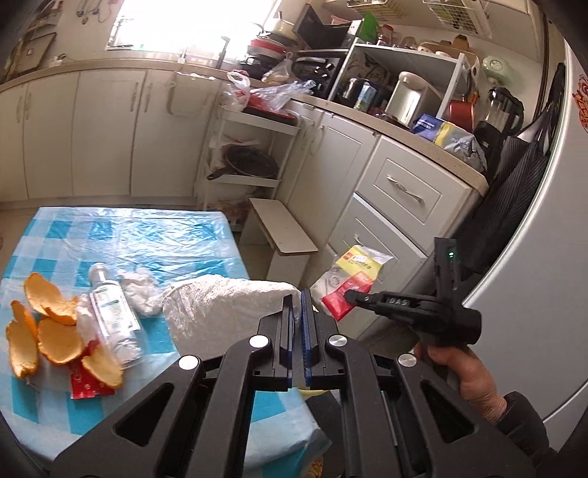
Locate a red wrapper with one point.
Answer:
(84,382)

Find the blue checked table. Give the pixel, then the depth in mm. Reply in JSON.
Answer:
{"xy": [121, 235], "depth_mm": 345}

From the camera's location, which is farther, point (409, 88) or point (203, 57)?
point (203, 57)

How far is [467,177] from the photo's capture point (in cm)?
41.6

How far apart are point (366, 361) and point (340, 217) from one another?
758 mm

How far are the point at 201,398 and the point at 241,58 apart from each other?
174.4 cm

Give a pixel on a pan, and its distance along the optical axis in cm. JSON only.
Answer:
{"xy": [250, 166], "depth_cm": 103.9}

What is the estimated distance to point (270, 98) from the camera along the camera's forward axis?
0.87 meters

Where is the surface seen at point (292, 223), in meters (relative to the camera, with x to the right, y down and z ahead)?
(0.001, -0.069, 0.974)

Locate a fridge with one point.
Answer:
(533, 294)

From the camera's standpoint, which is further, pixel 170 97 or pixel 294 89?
pixel 294 89

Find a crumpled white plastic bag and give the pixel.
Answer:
(220,313)

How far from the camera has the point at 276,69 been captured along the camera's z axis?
102.1 centimetres

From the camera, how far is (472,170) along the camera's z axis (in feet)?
1.32

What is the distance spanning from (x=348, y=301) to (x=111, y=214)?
1.605ft

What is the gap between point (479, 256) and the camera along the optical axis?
18.33 inches

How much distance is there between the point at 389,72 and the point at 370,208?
3.504 ft

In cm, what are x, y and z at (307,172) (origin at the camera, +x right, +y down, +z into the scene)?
(6.2, -28.7, 94.8)

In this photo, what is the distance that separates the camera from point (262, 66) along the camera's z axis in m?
1.12

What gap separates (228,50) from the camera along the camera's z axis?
3.536ft

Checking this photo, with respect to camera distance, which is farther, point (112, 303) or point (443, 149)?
point (443, 149)

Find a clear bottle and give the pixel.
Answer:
(110, 313)

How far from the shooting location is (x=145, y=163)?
911 millimetres
